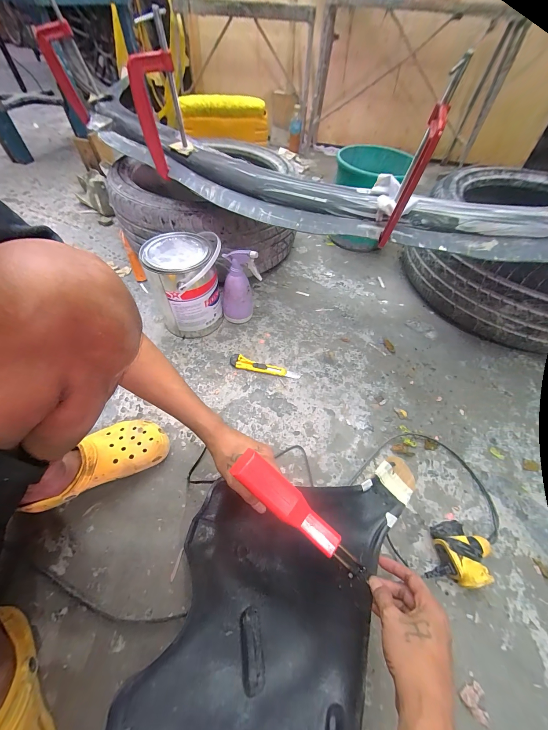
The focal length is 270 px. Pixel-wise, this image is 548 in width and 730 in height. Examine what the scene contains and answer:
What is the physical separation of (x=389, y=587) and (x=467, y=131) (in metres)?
2.253

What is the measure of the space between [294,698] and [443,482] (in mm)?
417

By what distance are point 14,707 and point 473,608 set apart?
627mm

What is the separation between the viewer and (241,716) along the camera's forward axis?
299 mm

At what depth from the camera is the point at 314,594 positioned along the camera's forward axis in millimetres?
370

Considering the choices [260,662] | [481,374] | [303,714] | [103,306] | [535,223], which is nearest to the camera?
[103,306]

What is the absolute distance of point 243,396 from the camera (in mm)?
630

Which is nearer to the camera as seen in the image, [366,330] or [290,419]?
[290,419]

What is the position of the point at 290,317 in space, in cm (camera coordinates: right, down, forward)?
(5.1, -14.2, 79.9)

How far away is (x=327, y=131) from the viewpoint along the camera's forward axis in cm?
169.5

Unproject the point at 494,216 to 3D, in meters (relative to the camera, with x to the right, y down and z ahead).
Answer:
(0.419, -0.283, 0.508)

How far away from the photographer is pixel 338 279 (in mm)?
919

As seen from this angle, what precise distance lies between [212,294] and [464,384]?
680 mm

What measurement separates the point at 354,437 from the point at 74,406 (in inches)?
20.15

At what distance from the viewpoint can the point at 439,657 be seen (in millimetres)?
238

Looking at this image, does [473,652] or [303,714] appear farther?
[473,652]

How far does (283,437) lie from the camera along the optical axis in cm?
57.8

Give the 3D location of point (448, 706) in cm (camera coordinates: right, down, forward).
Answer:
(13.9, 27.2, 21.3)

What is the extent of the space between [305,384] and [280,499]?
0.347 meters

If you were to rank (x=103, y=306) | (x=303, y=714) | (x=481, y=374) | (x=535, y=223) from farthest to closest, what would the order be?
(x=481, y=374), (x=535, y=223), (x=303, y=714), (x=103, y=306)

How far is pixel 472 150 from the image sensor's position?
4.892 ft

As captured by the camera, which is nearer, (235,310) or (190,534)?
(190,534)

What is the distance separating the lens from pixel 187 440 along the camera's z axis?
0.567 m
